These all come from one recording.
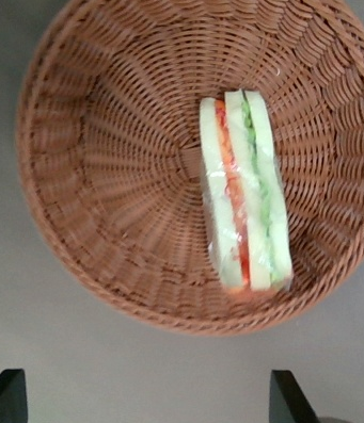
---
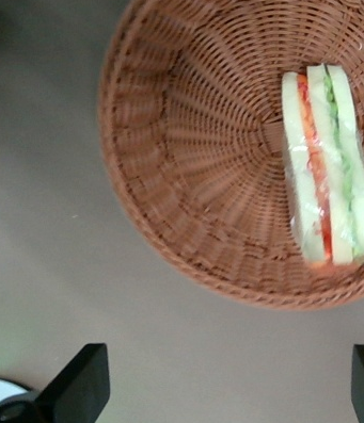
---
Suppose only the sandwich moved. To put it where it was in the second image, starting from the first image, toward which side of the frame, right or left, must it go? right
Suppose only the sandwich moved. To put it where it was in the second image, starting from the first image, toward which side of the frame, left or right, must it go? right
